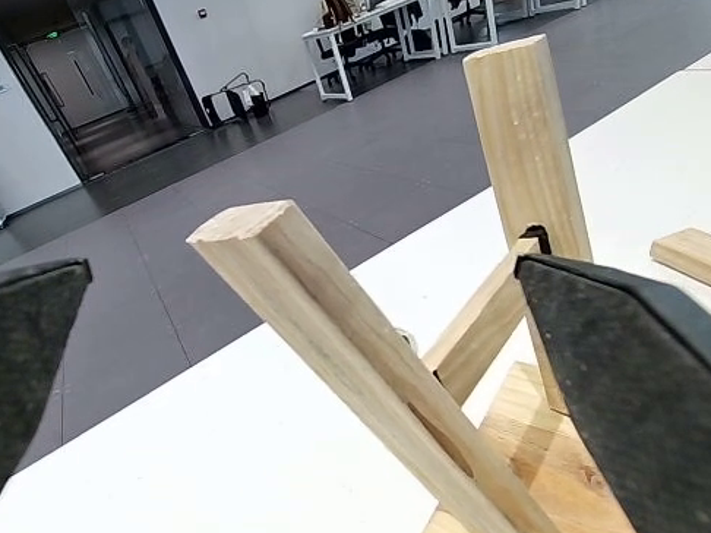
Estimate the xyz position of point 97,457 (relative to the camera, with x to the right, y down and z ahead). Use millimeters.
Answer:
(-246, 182, 414)

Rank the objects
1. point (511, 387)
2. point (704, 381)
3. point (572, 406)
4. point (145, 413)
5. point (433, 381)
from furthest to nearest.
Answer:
1. point (145, 413)
2. point (511, 387)
3. point (433, 381)
4. point (572, 406)
5. point (704, 381)

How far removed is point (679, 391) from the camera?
0.188 feet

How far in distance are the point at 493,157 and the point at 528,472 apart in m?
0.181

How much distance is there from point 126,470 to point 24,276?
39.2 centimetres

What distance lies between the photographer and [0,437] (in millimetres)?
65

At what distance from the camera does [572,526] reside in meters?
0.231

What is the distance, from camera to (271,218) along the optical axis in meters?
0.105

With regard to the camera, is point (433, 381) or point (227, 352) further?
point (227, 352)

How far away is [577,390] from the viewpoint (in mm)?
80

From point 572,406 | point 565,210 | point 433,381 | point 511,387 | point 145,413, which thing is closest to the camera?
point 572,406

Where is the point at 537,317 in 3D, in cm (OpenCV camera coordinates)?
(3.8, 1.0, 9.3)

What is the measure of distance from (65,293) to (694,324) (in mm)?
104

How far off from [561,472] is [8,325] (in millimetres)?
276

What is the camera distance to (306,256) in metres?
0.111

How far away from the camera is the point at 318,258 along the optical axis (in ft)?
0.371

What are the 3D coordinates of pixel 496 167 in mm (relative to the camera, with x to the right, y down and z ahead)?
(68, -48, 215)

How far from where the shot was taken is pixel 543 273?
0.293 ft

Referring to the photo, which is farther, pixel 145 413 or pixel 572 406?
pixel 145 413

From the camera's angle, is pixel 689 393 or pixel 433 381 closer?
pixel 689 393

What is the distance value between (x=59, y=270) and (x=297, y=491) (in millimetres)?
291

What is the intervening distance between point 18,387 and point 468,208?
60.2 cm

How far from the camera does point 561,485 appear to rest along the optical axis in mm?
250
